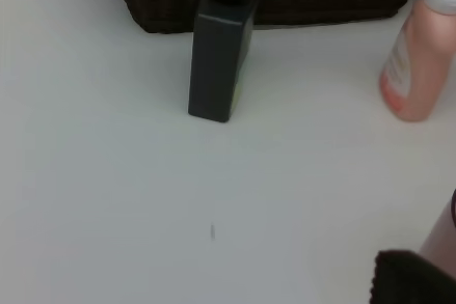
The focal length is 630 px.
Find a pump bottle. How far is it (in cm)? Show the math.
Pixel: (218, 64)
Endpoints: (195, 18), (251, 31)
Apparent size = √((251 - 195)² + (31 - 18)²) = 57 px
Real size ≈ 4.0 cm
Depth = focal length × real size / apparent size = 630 × 4.0 / 57 = 44.2 cm
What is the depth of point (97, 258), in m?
0.410
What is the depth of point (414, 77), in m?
0.458
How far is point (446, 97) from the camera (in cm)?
50.7
